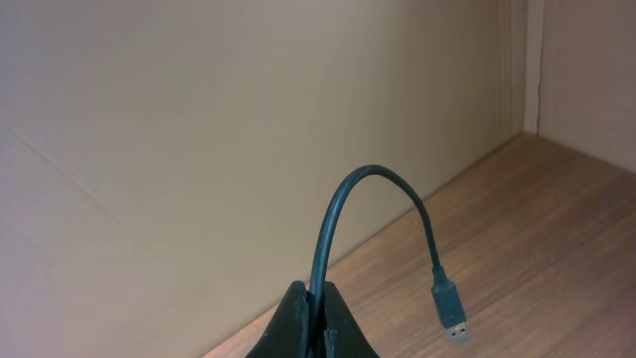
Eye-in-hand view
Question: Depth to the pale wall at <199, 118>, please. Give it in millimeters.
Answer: Roughly 445 mm.

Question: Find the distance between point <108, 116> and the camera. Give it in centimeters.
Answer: Roughly 39.9 cm.

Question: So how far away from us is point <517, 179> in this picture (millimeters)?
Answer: Roughly 670 mm.

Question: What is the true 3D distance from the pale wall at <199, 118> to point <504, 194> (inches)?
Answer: Roughly 23.7 in.

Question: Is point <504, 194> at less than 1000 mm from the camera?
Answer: Yes.

